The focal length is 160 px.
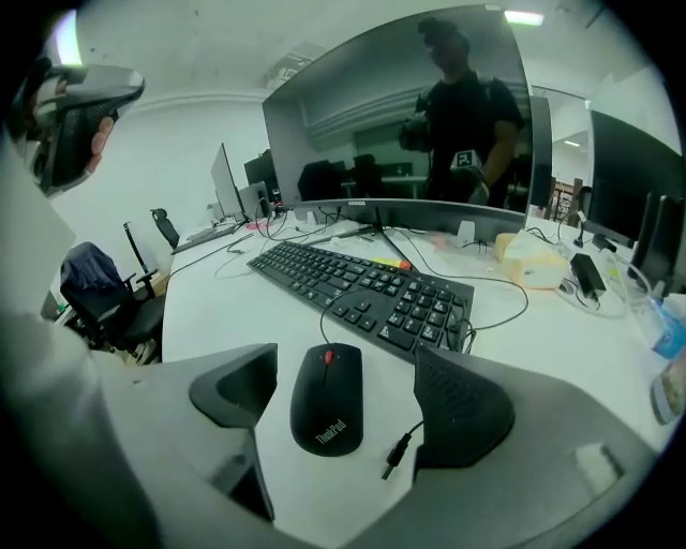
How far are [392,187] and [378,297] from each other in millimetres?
208

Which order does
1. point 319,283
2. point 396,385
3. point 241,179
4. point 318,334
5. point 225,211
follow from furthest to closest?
point 241,179 > point 225,211 > point 319,283 > point 318,334 > point 396,385

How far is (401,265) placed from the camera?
0.269 meters

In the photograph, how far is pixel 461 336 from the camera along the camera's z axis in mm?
133

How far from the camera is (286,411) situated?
11.2 cm

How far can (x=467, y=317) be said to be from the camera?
14.6 centimetres

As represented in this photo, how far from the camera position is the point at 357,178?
309 millimetres

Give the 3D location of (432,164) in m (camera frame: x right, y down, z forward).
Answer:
(0.140, -0.169, 0.214)

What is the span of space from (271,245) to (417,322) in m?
0.479

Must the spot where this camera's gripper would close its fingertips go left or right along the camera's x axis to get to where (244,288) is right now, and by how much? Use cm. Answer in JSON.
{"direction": "left", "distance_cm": 18.9}

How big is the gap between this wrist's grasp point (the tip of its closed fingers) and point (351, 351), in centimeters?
3.1

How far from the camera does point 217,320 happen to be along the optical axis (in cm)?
22.1

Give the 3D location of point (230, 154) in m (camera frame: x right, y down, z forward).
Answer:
(-1.910, -1.935, 2.046)

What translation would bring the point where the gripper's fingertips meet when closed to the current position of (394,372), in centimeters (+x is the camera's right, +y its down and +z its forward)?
(5.3, 4.1, 2.3)

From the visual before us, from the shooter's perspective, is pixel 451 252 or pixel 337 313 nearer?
pixel 337 313

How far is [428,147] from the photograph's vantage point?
20.2cm

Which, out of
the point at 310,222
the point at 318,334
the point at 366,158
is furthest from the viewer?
the point at 310,222

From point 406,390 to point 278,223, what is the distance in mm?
813

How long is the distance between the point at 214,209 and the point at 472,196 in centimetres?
233.6

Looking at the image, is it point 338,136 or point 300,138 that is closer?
point 338,136

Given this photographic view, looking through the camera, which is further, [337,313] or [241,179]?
[241,179]

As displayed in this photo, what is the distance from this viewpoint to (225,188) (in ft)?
2.428

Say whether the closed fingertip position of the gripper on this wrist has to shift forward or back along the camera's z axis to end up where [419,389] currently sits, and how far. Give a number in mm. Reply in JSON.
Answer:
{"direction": "back", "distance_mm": 36}

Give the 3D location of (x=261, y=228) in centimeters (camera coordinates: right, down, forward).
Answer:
(-39.4, -19.4, 70.3)

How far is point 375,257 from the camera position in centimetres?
32.0

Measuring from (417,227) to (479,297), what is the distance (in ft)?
0.910

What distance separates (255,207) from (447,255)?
1.086 metres
